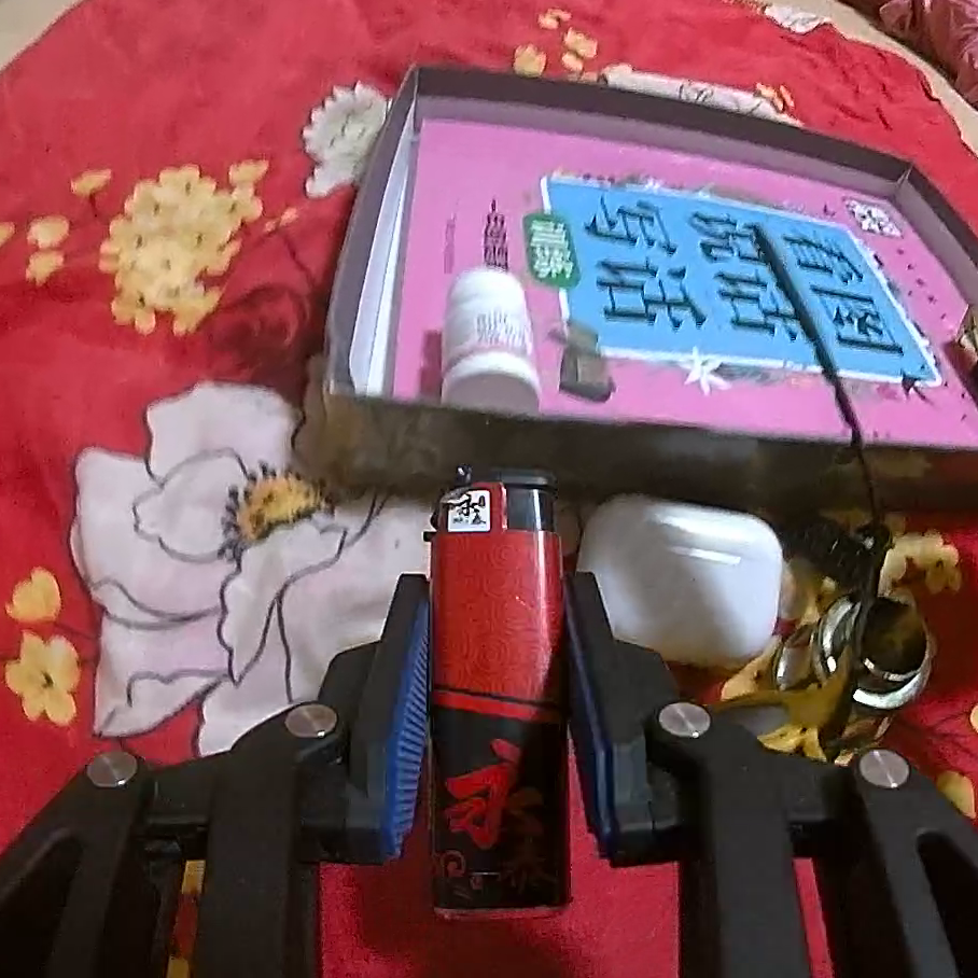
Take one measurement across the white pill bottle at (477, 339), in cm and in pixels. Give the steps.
Physical span: about 2.6 cm
Edges: (440, 339), (533, 341)
Apparent span = sqrt((533 - 440)^2 + (341 - 339)^2) = 93 px
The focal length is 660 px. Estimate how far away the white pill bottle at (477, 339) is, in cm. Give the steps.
Distance from the camera = focal length * physical span / apparent span = 660 * 2.6 / 93 = 18.5 cm
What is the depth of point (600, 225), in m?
0.267
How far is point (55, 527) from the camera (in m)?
0.150
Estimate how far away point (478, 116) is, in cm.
31.0
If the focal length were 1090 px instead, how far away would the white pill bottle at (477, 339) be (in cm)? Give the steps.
Distance from the camera = focal length * physical span / apparent span = 1090 * 2.6 / 93 = 30.5 cm
